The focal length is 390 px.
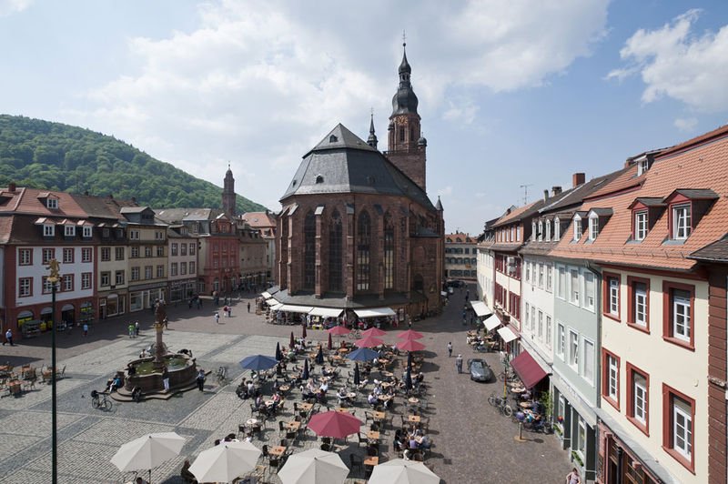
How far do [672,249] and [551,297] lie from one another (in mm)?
9909

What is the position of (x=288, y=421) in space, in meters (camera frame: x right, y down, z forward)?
(-3.39, 8.12, 17.70)

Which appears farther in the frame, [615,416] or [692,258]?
[615,416]

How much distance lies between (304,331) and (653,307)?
26.5 metres

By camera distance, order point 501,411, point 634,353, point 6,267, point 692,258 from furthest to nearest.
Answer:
point 6,267
point 501,411
point 634,353
point 692,258

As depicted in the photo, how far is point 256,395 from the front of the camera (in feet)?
65.7

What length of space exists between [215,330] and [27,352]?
1332 centimetres

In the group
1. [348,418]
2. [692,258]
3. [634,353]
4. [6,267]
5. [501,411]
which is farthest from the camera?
[6,267]

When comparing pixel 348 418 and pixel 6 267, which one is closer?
pixel 348 418

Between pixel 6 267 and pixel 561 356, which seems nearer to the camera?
pixel 561 356

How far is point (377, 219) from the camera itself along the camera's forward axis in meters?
43.6

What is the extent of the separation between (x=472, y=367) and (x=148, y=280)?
40.6 m

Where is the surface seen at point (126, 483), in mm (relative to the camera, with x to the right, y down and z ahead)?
(-7022, 7157, 11602)

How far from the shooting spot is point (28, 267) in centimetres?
3341

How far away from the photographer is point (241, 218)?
261 feet

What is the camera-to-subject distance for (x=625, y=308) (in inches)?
455

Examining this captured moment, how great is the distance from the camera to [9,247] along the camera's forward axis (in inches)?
1258

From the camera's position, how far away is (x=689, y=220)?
29.0 feet

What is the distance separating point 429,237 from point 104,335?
36.0 meters

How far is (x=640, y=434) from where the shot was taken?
10.4 m

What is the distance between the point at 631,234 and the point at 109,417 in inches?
865

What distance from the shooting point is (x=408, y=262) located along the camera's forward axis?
148 feet

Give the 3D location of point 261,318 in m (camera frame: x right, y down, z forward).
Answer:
(-11.28, 8.47, 43.16)
